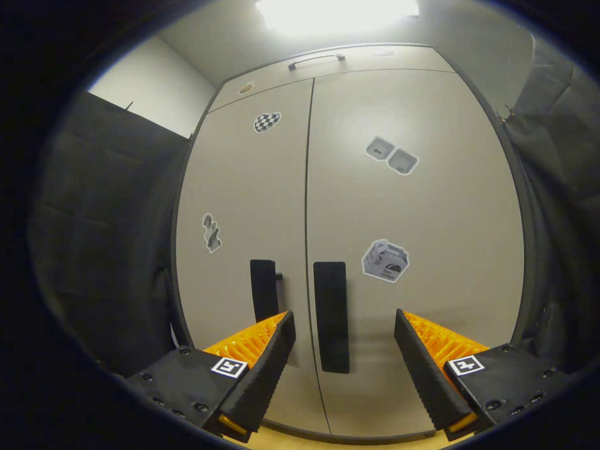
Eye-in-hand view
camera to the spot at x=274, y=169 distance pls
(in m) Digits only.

0.261

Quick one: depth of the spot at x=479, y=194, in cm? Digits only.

15.3

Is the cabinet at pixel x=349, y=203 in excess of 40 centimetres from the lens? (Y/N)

N

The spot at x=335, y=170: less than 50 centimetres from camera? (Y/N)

Y

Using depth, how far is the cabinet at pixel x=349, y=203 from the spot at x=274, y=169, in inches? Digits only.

4.5

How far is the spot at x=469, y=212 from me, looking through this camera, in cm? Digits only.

15.7

